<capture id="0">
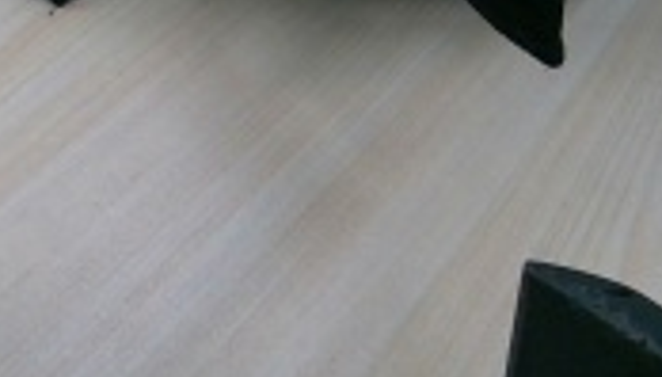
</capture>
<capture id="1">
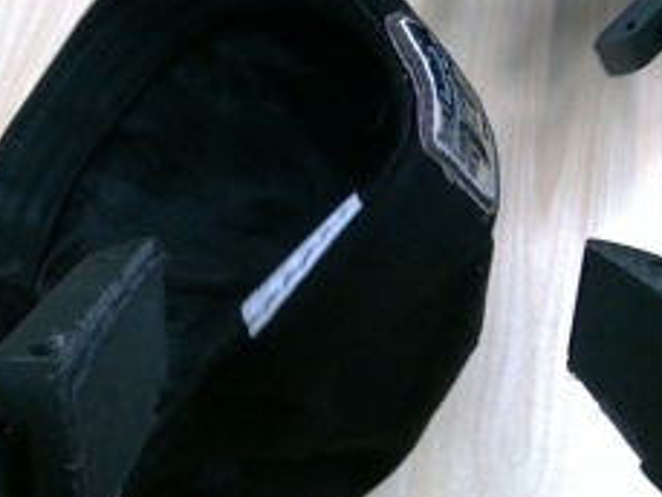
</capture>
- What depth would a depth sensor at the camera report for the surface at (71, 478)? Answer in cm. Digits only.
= 6.9
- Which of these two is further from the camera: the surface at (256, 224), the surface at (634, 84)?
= surface at (634, 84)
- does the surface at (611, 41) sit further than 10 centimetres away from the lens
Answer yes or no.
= yes
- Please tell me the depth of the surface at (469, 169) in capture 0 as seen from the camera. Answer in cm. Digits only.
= 19.8
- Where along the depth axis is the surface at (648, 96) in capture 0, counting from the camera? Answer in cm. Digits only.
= 22.5
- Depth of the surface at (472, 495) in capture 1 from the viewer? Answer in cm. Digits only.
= 21.3
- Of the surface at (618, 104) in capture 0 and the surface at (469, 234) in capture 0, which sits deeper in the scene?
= surface at (618, 104) in capture 0
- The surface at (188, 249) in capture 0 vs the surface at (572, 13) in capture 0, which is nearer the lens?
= surface at (188, 249) in capture 0
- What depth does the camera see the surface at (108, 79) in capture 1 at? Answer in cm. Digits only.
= 22.3
